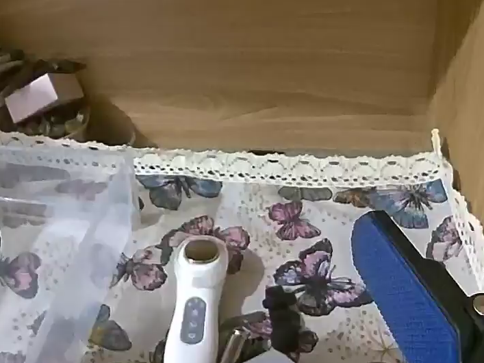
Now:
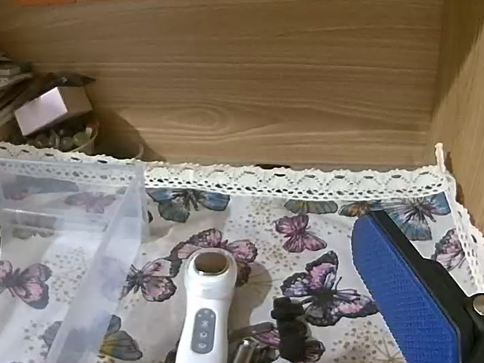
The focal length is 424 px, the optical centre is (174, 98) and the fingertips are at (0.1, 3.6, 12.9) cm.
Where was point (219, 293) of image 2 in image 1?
[209, 281]
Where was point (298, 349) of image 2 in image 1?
[290, 339]
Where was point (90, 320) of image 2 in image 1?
[79, 309]
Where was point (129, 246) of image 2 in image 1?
[119, 233]
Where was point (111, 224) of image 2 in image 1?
[101, 212]
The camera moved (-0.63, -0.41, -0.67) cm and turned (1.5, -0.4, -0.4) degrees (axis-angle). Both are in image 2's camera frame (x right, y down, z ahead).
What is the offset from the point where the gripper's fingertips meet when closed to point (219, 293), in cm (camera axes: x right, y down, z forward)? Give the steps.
Same point in image 1: (209, 281)
Lens distortion: too large to triangulate
Estimated depth ≈ 28.1 cm
Right of the camera ≈ 3.2 cm
Down from the camera ≈ 14.0 cm
Offset = (right, down, depth) - fingertips = (3.2, 14.0, 28.1) - (0.1, 3.6, 12.9) = (3.1, 10.4, 15.2) cm
Between the fingers? no
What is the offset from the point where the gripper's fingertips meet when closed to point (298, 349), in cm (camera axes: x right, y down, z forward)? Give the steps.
Same point in image 1: (290, 339)
Lens distortion: too large to triangulate
Estimated depth ≈ 24.8 cm
Right of the camera ≈ 8.6 cm
Down from the camera ≈ 17.4 cm
Offset = (right, down, depth) - fingertips = (8.6, 17.4, 24.8) - (0.1, 3.6, 12.9) = (8.5, 13.8, 11.9) cm
Between the fingers? no
